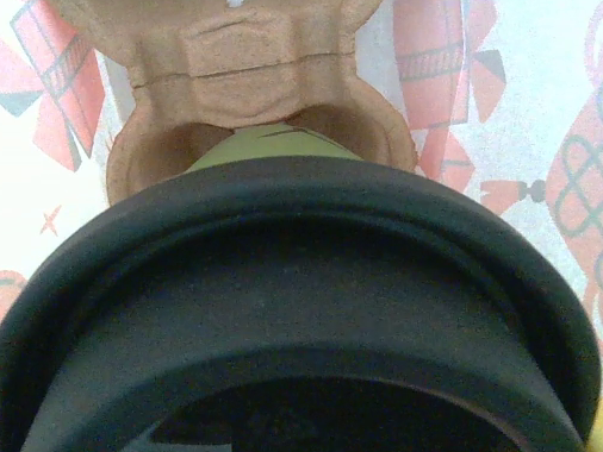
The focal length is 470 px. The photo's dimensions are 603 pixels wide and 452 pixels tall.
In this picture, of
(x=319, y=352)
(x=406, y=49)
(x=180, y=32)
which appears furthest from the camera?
(x=406, y=49)

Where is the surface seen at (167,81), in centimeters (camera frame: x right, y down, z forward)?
(-4.6, -4.9, 15.8)

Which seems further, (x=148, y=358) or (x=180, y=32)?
(x=180, y=32)

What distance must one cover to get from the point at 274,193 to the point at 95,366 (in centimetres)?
2.9

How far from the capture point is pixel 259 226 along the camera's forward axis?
0.06 metres

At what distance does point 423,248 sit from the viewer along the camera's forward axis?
0.06 m

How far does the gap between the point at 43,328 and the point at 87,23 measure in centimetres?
11.7

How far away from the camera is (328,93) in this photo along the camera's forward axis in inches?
6.39

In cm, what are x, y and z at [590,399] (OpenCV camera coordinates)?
(4.1, 2.5, 6.8)

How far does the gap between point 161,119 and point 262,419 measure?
12.6 centimetres

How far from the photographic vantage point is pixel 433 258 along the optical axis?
0.211 feet

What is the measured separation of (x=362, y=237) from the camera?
6.2 cm

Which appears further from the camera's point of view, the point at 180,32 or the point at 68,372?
the point at 180,32

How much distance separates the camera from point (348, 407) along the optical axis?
0.211ft

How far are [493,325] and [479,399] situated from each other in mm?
13

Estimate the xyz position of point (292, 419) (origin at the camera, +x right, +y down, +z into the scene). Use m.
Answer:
(-0.001, 0.026, 0.064)

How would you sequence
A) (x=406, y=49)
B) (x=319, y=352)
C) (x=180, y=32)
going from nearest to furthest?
(x=319, y=352) < (x=180, y=32) < (x=406, y=49)

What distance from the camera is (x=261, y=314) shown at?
0.05 m

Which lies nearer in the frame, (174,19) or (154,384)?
(154,384)

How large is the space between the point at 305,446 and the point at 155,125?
130mm

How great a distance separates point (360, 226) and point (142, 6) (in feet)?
0.46

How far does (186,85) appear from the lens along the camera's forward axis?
0.521 ft

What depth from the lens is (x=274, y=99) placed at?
0.16 meters
